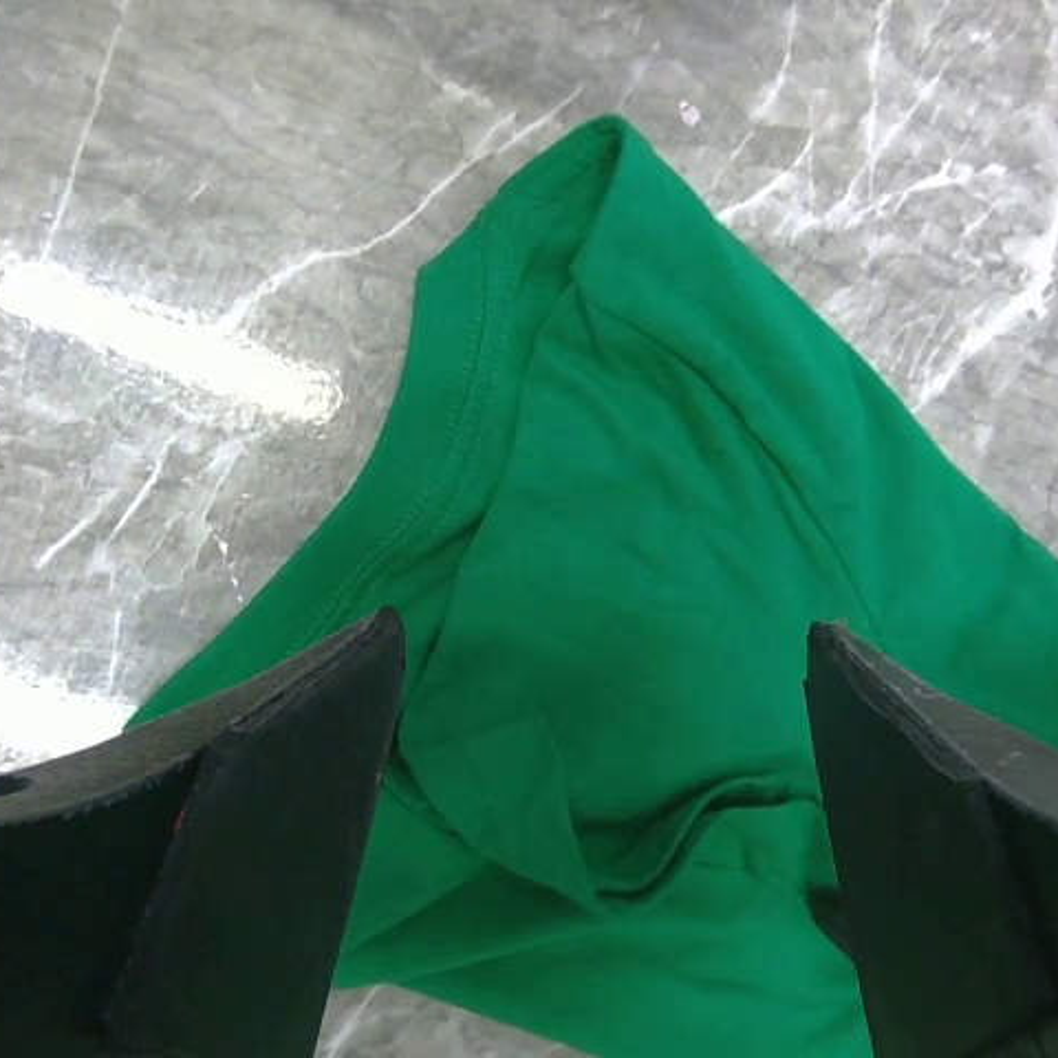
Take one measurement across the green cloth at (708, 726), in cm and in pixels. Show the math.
Physical span ~ 22.3 cm
Opposite edges: (454, 1000), (951, 466)
Span in pixels = sqrt((951 - 454)**2 + (1000 - 466)**2) = 729 px
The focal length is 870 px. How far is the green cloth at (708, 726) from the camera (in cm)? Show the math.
Distance = focal length * physical span / span in pixels = 870 * 22.3 / 729 = 26.6 cm
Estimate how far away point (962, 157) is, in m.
0.29
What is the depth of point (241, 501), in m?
0.21
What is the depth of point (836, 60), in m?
0.27
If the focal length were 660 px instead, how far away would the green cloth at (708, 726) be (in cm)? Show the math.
Distance = focal length * physical span / span in pixels = 660 * 22.3 / 729 = 20.2 cm
